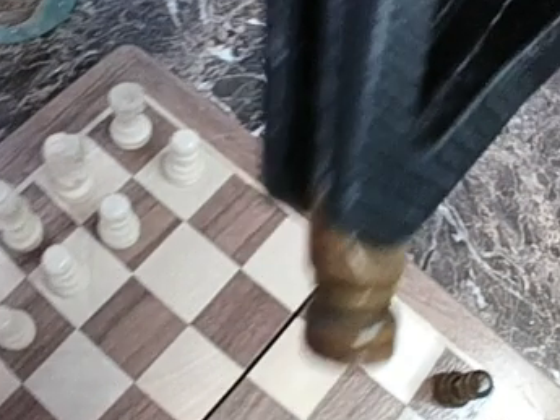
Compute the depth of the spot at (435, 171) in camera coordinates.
around 8.1cm
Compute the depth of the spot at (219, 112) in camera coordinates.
around 24.8cm
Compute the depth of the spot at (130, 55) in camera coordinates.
around 25.3cm
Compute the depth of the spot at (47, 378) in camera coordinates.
around 19.0cm
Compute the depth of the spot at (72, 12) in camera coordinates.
around 28.8cm
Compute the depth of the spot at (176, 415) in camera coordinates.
around 19.4cm
